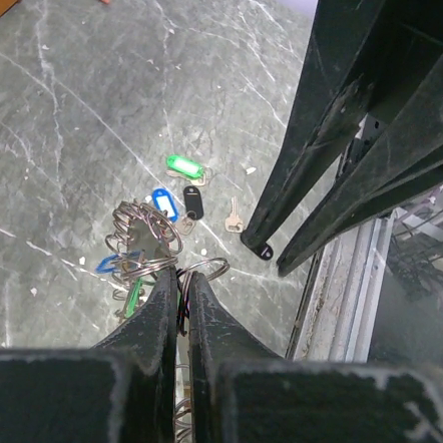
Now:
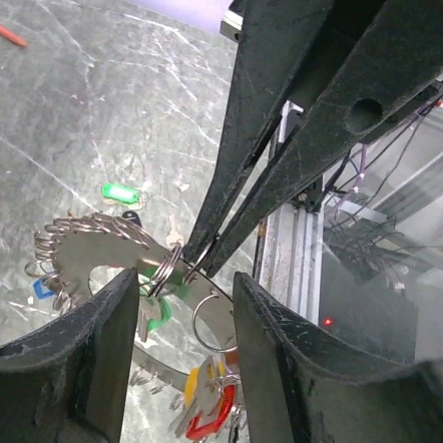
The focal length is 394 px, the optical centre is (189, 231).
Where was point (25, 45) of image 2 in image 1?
[108, 2]
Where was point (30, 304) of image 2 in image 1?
[81, 264]
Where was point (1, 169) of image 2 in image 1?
[70, 125]
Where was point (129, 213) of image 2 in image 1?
[191, 189]
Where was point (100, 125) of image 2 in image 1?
[173, 94]
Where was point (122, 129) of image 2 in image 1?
[195, 101]
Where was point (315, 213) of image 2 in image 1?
[384, 219]
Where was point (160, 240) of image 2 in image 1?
[219, 221]
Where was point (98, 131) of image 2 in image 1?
[170, 100]
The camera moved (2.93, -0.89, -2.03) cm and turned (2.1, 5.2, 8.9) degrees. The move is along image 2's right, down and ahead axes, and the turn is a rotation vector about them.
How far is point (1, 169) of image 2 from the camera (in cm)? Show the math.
Same point in image 1: (70, 125)
Lens distortion: small
Without the rotation = (70, 125) rotated by (-2.1, -5.2, -8.9) degrees = (17, 160)
Disparity in x = 17 − 1 = 16 px
Pixels from centre = 17 − 189 = -172 px
Depth = (focal length × move right − pixels from centre × move ahead) / disparity = (394 × 2.93 − (-172) × (-2.03)) / 16 = (1154.42 − 349.16) / 16 = 805.26 / 16 = 50.3 cm
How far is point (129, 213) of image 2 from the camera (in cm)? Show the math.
Same point in image 1: (191, 189)
Lens distortion: small
Without the rotation = (191, 189) rotated by (-2.1, -5.2, -8.9) degrees = (150, 206)
Disparity in x = 150 − 129 = 21 px
Pixels from centre = 150 − 189 = -39 px
Depth = (focal length × move right − pixels from centre × move ahead) / disparity = (394 × 2.93 − (-39) × (-2.03)) / 21 = (1154.42 − 79.17) / 21 = 1075.25 / 21 = 51.2 cm
